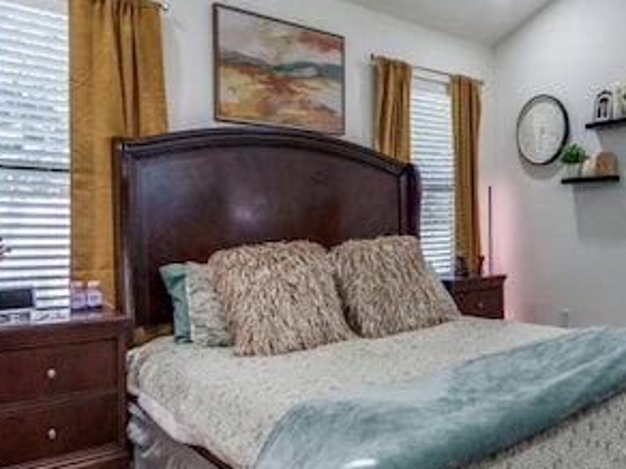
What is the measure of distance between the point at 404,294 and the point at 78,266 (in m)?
1.54

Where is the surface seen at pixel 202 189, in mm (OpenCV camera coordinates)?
(-525, -232, 3189)

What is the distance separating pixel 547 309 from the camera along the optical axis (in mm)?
4276

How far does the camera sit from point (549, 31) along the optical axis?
4207mm

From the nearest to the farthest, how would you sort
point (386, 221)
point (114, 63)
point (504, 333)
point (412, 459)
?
point (412, 459) → point (504, 333) → point (114, 63) → point (386, 221)

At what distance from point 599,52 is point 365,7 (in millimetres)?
1681

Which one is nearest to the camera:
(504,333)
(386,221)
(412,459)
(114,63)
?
(412,459)

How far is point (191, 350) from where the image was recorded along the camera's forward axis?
2.60 meters

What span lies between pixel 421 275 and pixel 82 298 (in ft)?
5.28

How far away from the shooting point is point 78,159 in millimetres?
3015

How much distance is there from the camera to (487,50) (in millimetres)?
4685

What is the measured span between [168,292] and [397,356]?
4.17ft

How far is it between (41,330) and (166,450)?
2.27 ft

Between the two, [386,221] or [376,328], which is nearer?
[376,328]

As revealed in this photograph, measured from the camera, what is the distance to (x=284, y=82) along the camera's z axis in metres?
3.63

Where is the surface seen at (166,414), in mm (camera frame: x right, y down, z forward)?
(-522, 684, 2370)

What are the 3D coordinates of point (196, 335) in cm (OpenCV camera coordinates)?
(-47, 43, 267)

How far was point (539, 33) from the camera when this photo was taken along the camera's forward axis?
4.29 m

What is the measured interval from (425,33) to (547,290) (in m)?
2.18

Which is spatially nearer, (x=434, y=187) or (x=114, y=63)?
(x=114, y=63)

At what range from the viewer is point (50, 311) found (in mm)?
2923

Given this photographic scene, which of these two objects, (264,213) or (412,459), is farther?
(264,213)

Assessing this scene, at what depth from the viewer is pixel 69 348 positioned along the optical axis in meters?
2.65
